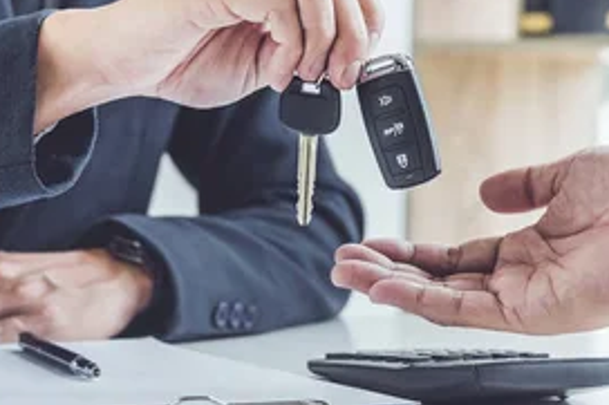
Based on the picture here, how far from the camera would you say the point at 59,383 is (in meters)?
1.13

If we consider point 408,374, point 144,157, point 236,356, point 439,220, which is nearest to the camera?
point 408,374

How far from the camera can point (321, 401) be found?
41.7 inches

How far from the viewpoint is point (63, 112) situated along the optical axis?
130cm

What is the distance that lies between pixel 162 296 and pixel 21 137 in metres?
0.35

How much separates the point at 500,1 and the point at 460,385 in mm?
1570

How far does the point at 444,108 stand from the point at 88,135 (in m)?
1.29

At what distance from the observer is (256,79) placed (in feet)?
4.66

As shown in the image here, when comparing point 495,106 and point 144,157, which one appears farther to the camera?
point 495,106

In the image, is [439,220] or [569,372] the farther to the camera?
[439,220]

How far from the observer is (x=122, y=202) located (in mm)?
1969

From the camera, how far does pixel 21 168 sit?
1260 millimetres

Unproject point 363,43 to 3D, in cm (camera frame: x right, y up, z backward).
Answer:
(4, 12, -122)

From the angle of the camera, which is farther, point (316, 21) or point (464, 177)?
point (464, 177)

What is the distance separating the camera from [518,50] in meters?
2.38

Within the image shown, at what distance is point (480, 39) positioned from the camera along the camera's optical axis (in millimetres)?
2482

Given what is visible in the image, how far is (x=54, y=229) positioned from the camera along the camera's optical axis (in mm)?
1889

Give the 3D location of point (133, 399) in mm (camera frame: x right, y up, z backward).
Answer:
(-110, -127, -1064)

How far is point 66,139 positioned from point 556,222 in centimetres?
40

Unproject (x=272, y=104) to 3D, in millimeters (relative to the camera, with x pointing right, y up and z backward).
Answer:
(-39, 119, -1984)

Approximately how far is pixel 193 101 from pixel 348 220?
0.49 metres

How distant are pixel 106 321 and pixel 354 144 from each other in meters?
1.34

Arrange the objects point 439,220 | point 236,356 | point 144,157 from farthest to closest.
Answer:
point 439,220 → point 144,157 → point 236,356
